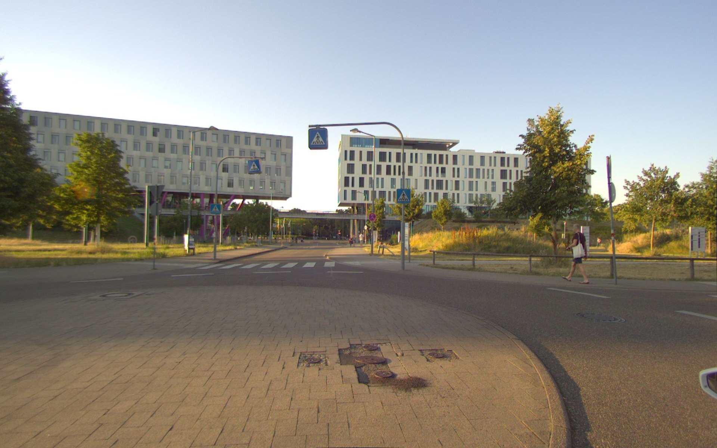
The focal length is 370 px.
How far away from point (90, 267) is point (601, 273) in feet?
65.8

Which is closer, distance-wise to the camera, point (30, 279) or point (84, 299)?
point (84, 299)

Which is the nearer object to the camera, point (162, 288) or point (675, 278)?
point (162, 288)

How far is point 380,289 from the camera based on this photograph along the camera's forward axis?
960 centimetres

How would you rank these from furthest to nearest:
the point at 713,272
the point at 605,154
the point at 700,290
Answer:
the point at 713,272 > the point at 605,154 > the point at 700,290

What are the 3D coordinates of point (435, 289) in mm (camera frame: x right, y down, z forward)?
(1936, 1561, 9559)

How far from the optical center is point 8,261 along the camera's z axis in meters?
17.0

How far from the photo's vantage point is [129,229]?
66.3 metres

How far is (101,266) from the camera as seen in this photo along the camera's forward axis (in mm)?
15952

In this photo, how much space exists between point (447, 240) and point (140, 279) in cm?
2128

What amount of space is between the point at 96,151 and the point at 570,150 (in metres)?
29.5

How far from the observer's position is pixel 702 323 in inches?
239

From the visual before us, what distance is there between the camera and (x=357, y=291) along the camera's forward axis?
934 centimetres

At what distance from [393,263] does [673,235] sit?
35536 millimetres

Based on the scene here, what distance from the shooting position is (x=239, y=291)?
367 inches

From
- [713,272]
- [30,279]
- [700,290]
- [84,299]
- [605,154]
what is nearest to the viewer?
[84,299]

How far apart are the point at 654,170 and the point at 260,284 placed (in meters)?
30.9

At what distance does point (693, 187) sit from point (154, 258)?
4222 cm

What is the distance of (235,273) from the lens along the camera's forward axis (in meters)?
13.2

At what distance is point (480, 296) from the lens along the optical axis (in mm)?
8462

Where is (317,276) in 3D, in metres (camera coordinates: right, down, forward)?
(-1.45, 1.60, 12.19)

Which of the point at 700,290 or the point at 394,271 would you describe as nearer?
the point at 700,290

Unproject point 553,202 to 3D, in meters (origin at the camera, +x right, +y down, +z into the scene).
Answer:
(8.28, -0.99, 15.80)
